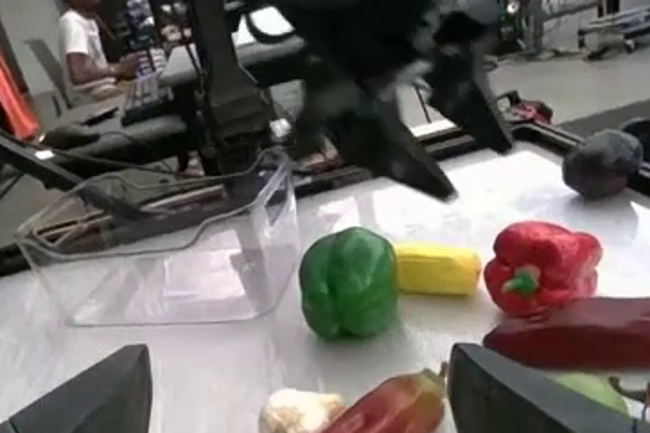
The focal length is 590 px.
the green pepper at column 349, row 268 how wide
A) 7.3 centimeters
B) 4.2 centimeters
A)
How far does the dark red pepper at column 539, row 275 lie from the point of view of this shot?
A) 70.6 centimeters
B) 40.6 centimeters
B)
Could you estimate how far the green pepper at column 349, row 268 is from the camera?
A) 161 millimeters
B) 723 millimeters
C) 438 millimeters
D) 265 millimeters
C)
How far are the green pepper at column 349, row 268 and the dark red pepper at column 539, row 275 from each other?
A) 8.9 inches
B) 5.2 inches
B)
